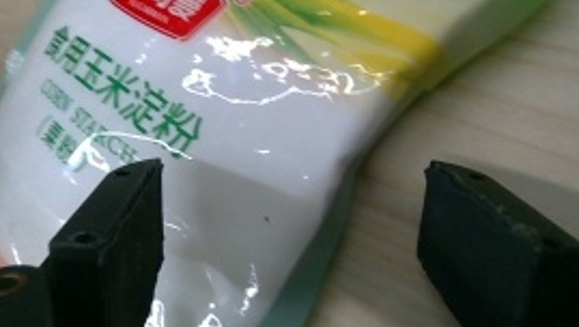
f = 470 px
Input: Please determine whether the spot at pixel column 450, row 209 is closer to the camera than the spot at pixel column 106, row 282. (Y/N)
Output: N
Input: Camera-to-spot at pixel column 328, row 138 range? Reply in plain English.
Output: The distance from the camera to the spot at pixel column 328, row 138 is 81 millimeters.
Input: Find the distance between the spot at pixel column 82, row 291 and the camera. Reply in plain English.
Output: As far as I can tell, the spot at pixel column 82, row 291 is 60 millimeters from the camera.
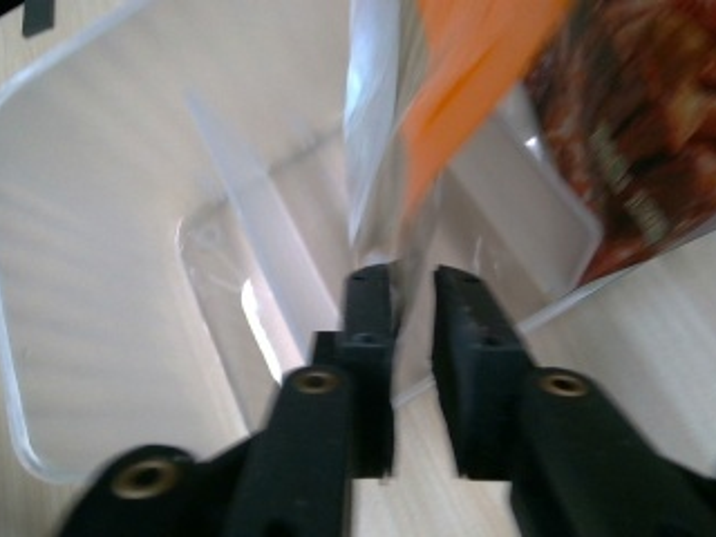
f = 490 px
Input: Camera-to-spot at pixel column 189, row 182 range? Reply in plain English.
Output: The distance from the camera to the spot at pixel column 189, row 182 is 239 millimeters.
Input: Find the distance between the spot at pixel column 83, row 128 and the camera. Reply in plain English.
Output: As far as I can tell, the spot at pixel column 83, row 128 is 188 millimeters from the camera.
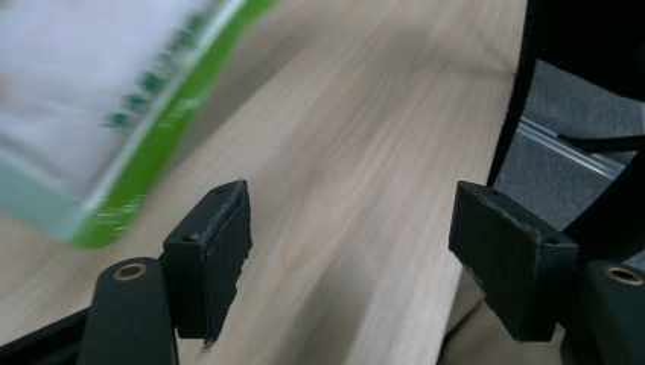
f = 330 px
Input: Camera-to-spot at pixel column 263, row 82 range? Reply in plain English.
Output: The distance from the camera to the spot at pixel column 263, row 82 is 192 millimeters.
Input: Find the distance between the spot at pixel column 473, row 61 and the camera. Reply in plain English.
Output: As far as I can tell, the spot at pixel column 473, row 61 is 239 millimeters from the camera.
